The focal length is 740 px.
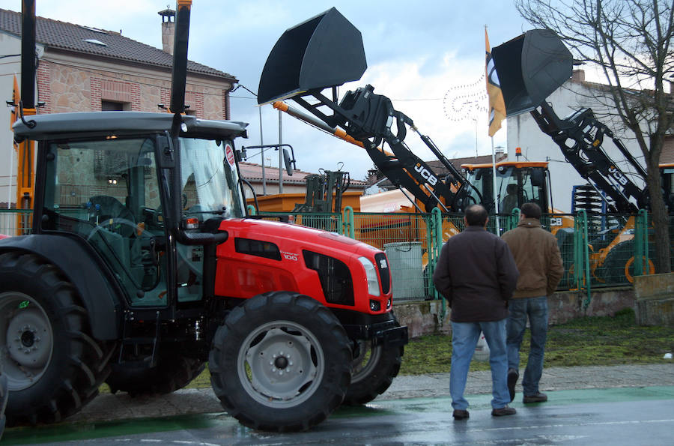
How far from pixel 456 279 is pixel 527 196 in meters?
11.4

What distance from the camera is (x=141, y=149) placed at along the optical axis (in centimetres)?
655

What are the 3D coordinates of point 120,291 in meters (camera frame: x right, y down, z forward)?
(-1.88, 0.60, 6.46)

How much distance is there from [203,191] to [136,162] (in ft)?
2.08

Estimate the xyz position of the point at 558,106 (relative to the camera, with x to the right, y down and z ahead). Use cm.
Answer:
(1270, -666, 4256)

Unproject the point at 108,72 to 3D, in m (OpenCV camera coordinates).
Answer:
(-9.39, -6.18, 30.44)

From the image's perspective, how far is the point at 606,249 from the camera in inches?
623

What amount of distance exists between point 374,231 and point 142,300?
21.5 ft

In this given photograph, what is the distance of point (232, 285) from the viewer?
21.3 feet

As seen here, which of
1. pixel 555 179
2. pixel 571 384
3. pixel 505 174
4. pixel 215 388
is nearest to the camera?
pixel 215 388

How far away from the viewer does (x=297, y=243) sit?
635 cm

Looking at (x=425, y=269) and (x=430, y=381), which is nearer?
(x=430, y=381)

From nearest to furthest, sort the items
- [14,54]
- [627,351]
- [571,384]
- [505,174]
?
[571,384], [627,351], [505,174], [14,54]

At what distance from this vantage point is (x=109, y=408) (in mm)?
7289

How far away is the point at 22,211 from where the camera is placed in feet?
31.7

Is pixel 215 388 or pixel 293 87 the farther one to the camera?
pixel 293 87

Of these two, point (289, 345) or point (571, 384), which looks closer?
point (289, 345)

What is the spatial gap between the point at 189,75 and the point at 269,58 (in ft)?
64.0

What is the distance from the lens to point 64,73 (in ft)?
94.9

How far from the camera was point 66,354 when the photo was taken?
20.0 feet

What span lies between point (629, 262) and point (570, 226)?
1.70m

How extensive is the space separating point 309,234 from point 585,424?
282cm

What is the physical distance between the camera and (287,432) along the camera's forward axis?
19.4 ft
